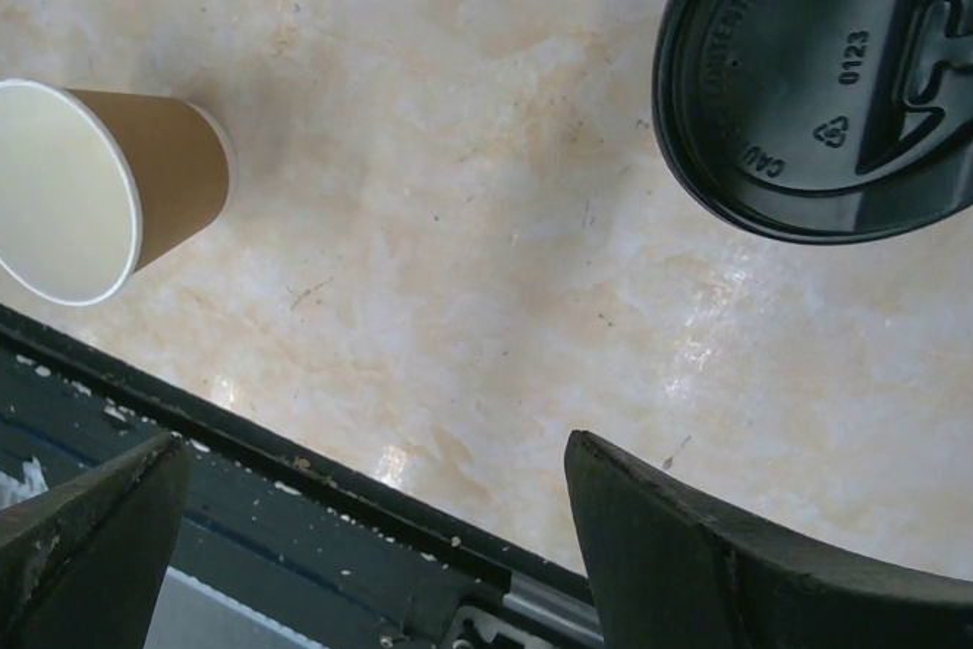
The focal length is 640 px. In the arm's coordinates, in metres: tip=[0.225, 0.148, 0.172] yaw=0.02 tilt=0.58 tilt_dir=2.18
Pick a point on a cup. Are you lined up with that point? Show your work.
Cup: pixel (93, 169)
Spot straight below the gripper: (501, 273)
Offset right in the picture ≈ -0.139 m
Offset up in the picture ≈ 0.049 m
Picture right, in the arm's axes = (cos(yaw), sin(yaw)) = (cos(0.02), sin(0.02)) = (1.000, 0.020)
Picture up, in the arm's axes = (-sin(yaw), cos(yaw)) = (-0.020, 1.000)
Move = offset right · picture right + offset up · picture up = -0.139 · (1.000, 0.020) + 0.049 · (-0.020, 1.000) = (-0.140, 0.046) m
Target = tip + move = (0.225, 0.148) + (-0.140, 0.046) = (0.085, 0.194) m
Distance to move = √((-0.140)² + 0.046²) = 0.147 m
Lined up (within 0.02 m)? 0.147 ≥ 0.02, so no
